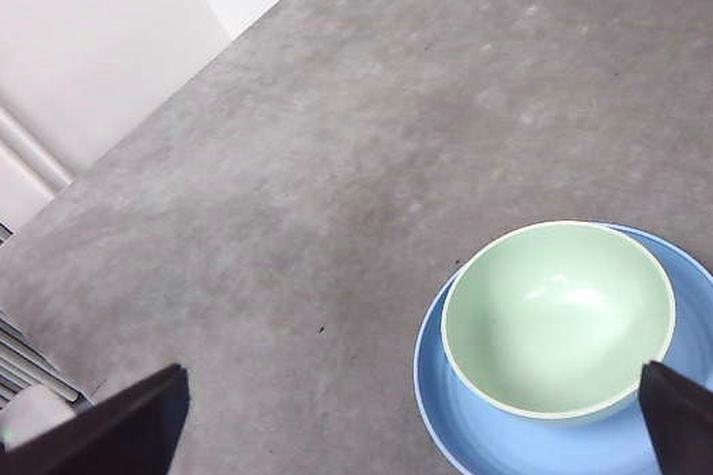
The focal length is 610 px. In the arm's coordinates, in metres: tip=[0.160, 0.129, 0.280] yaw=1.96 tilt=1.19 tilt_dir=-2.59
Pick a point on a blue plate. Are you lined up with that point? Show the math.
Blue plate: pixel (598, 467)
Spot straight below the gripper: below the picture
Gap right in the picture ≈ 0.012 m
Gap up in the picture ≈ 0.091 m
Picture right, in the arm's axes = (cos(yaw), sin(yaw)) = (cos(1.96), sin(1.96)) = (-0.379, 0.925)
Picture up, in the arm's axes = (-sin(yaw), cos(yaw)) = (-0.925, -0.379)
Move = gap right × picture right + gap up × picture up = 0.012 × (-0.379, 0.925) + 0.091 × (-0.925, -0.379) = (-0.089, -0.023) m
Target = tip + move = (0.160, 0.129) + (-0.089, -0.023) = (0.071, 0.106) m
Distance to move = √((-0.089)² + (-0.023)²) = 0.092 m
Lined up (within 0.02 m)? 0.092 ≥ 0.02, so no
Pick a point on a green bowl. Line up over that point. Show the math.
Green bowl: pixel (558, 310)
Spot straight below the gripper: below the picture
Gap right in the picture ≈ 0.009 m
Gap up in the picture ≈ 0.198 m
Picture right, in the arm's axes = (cos(yaw), sin(yaw)) = (cos(1.96), sin(1.96)) = (-0.379, 0.925)
Picture up, in the arm's axes = (-sin(yaw), cos(yaw)) = (-0.925, -0.379)
Move = gap right × picture right + gap up × picture up = 0.009 × (-0.379, 0.925) + 0.198 × (-0.925, -0.379) = (-0.187, -0.067) m
Target = tip + move = (0.160, 0.129) + (-0.187, -0.067) = (-0.027, 0.062) m
Distance to move = √((-0.187)² + (-0.067)²) = 0.199 m
Lined up before the move (within 0.02 m)? 0.199 ≥ 0.02, so no
